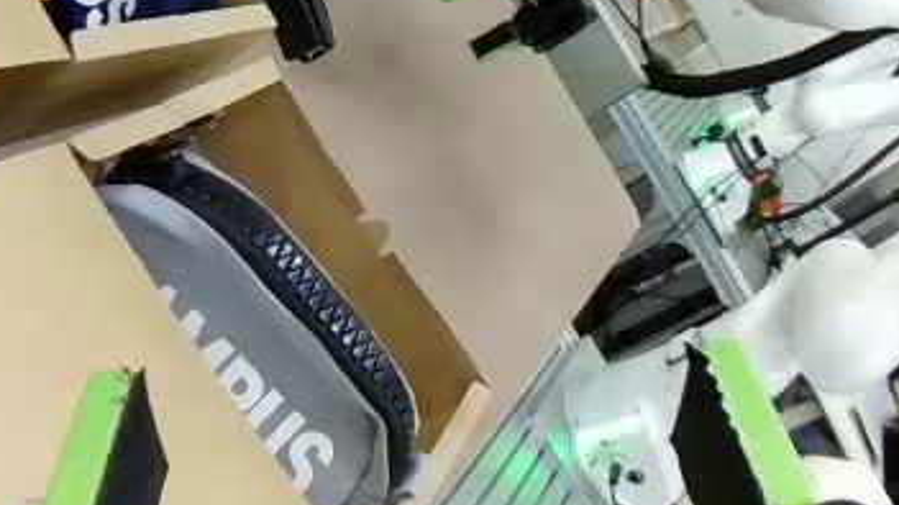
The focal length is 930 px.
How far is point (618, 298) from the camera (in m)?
2.316
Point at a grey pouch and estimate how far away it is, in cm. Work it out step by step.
Position in the image: (318, 388)
Edges: (151, 157), (394, 491)
Apparent size = sqrt((394 - 151)**2 + (491 - 157)**2) = 413 px
True size ~ 19.1 cm
Depth = focal length * true size / apparent size = 930 * 19.1 / 413 = 43.0 cm
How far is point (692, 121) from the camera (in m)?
2.343
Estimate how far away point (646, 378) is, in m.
1.018
